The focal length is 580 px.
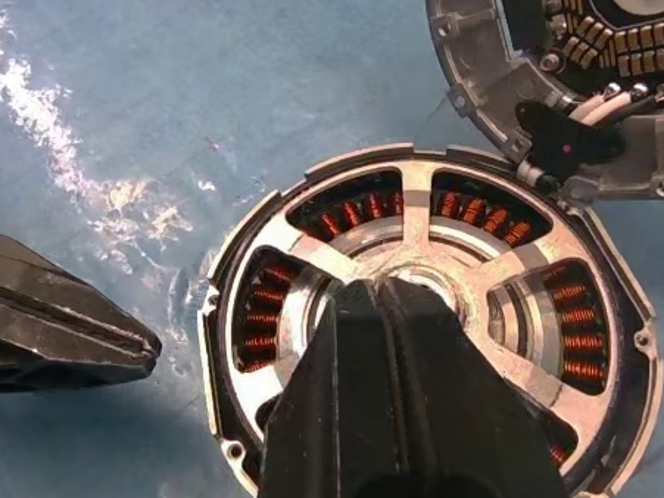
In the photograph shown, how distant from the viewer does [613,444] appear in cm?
10.7

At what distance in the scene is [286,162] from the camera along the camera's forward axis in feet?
0.638

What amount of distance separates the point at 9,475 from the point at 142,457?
0.036 m

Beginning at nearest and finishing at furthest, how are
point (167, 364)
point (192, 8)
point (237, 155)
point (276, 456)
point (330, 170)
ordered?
point (276, 456), point (330, 170), point (167, 364), point (237, 155), point (192, 8)

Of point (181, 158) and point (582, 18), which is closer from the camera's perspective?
point (582, 18)

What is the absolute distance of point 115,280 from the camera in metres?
0.178

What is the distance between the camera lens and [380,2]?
9.09 inches

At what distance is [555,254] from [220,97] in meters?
0.139

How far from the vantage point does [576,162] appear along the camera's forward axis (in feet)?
0.429

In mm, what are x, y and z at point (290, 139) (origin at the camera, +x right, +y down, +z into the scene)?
(-14, -38, 199)

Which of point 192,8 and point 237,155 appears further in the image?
point 192,8

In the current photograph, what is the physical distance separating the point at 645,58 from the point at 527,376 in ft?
0.226

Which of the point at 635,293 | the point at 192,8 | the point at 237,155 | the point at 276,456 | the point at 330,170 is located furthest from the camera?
the point at 192,8

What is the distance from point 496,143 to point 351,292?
0.066 m

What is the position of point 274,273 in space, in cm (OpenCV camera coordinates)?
(-1.3, 0.5, 13.1)

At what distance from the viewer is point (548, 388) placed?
0.108 m

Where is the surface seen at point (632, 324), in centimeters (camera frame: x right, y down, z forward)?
(6.0, 1.5, 11.9)

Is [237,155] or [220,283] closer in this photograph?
[220,283]

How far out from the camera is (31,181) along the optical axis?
202 mm

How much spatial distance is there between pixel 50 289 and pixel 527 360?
10.0 cm

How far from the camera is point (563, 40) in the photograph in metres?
0.128

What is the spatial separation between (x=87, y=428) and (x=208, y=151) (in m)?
0.097

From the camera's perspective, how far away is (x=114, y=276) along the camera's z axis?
0.178m
